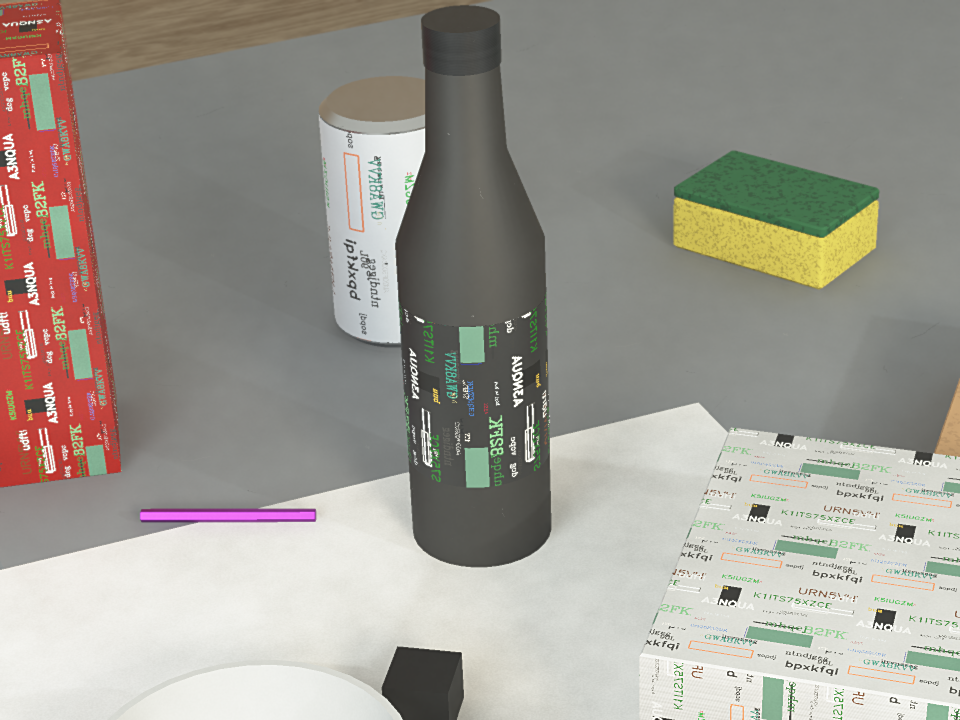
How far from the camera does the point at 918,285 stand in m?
1.076

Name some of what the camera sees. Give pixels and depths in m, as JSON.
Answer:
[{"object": "block", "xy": [425, 684], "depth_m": 0.768}]

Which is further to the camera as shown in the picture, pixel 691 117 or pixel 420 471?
pixel 691 117

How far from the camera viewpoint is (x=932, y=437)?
94.6cm

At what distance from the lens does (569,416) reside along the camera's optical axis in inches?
38.34

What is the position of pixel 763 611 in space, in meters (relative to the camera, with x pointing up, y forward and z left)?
(-0.089, 0.735, -0.101)

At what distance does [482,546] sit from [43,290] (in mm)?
220

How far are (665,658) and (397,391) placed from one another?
0.316 metres

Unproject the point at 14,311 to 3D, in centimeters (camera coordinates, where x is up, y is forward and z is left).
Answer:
(2.1, 89.6, 20.1)

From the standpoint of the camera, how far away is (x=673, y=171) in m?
1.210

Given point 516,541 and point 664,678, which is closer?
point 664,678

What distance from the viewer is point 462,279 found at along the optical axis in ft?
2.633

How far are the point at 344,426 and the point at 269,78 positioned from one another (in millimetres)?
450

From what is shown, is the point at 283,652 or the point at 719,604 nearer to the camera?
the point at 719,604

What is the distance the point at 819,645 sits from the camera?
71.7 cm

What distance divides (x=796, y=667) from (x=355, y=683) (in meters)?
0.158

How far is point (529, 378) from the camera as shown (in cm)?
83.5

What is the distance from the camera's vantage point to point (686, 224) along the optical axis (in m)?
1.111
